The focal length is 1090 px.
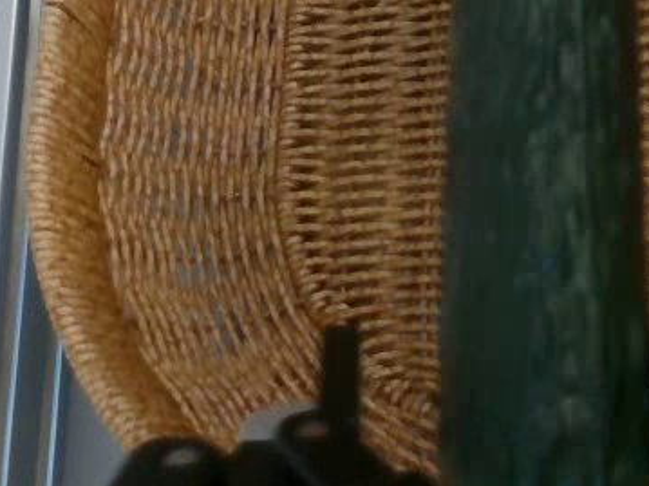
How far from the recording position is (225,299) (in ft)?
1.133

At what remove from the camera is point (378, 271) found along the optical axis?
342 millimetres

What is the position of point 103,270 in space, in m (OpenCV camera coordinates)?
(-0.069, 0.008, 0.341)

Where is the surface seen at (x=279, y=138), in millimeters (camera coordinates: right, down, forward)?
(-15, -35, 360)

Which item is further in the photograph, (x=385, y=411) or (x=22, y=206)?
(x=22, y=206)

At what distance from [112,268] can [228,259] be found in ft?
0.119

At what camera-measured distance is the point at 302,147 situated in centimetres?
35.8

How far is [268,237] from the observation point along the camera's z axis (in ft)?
1.161

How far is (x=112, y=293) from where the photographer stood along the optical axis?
0.338 m

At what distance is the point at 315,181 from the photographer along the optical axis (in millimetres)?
355

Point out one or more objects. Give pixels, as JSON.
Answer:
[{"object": "cucumber", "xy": [543, 114]}]

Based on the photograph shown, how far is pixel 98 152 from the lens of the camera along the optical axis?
35.2 centimetres

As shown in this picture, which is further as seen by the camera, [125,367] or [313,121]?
[313,121]

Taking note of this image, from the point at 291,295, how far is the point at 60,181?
3.18 inches

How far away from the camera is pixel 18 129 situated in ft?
1.449

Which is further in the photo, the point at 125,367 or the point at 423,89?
the point at 423,89

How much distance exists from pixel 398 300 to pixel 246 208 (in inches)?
2.33

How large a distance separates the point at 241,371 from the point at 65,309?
5.5 cm
